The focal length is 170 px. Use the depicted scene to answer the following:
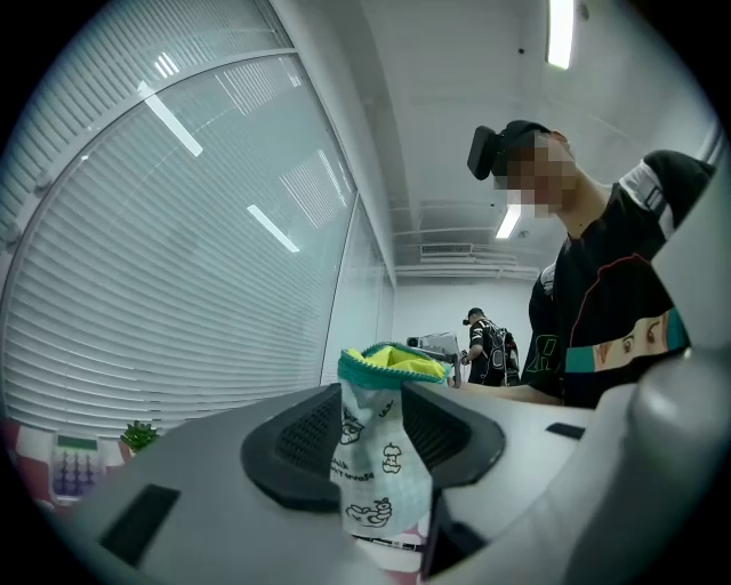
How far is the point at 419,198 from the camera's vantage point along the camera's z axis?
2254 mm

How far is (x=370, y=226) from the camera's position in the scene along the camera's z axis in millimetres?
1674

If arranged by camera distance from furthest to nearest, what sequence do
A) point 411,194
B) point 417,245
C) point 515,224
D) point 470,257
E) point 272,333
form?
point 417,245 > point 470,257 > point 411,194 > point 515,224 > point 272,333

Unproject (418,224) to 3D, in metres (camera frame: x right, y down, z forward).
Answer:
(0.859, -1.155, 2.675)

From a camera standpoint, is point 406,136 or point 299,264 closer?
point 299,264

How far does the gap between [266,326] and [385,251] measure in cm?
194.6

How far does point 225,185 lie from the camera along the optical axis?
36.2 centimetres

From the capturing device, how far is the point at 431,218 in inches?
100.29

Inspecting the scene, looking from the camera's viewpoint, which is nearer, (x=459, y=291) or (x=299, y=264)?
(x=299, y=264)

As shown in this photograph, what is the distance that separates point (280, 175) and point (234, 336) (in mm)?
608

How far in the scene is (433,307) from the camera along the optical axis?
9.656 ft

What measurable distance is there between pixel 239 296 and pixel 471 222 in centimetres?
311.4

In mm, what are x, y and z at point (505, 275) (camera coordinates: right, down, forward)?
(2507, -330, 2619)

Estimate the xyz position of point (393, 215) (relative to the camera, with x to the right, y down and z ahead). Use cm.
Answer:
(42.7, -125.8, 259.0)

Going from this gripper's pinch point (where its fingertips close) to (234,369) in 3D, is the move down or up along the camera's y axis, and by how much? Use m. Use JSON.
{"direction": "down", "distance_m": 0.171}

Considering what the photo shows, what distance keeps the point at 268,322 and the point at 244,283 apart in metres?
0.163

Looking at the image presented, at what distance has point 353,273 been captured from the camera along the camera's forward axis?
1.242m

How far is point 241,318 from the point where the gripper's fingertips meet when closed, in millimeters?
515

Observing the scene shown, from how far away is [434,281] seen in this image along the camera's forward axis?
315.1cm

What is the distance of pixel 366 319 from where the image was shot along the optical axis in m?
1.533

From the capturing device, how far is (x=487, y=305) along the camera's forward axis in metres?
2.717

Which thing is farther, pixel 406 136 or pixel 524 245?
pixel 524 245

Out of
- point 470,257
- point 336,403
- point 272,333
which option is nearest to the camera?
point 336,403

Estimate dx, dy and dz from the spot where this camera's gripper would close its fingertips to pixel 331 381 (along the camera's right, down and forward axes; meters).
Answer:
(-0.205, 0.440, 0.797)

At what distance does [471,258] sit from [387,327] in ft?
5.953

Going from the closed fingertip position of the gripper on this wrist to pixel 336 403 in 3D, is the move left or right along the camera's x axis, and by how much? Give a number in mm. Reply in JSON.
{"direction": "left", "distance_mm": 27}

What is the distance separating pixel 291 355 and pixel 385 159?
92.63 inches
